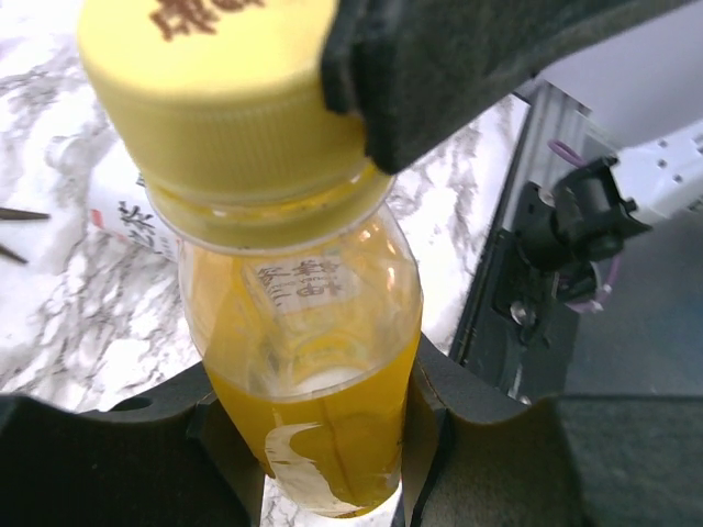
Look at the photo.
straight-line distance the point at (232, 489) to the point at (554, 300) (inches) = 19.7
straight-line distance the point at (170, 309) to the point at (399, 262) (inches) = 13.1
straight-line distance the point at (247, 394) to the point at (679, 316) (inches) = 26.9
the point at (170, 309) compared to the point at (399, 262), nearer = point at (399, 262)
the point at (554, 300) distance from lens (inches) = 20.1
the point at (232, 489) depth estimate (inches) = 3.4
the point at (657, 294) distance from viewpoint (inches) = 22.9
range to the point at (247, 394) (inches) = 3.1
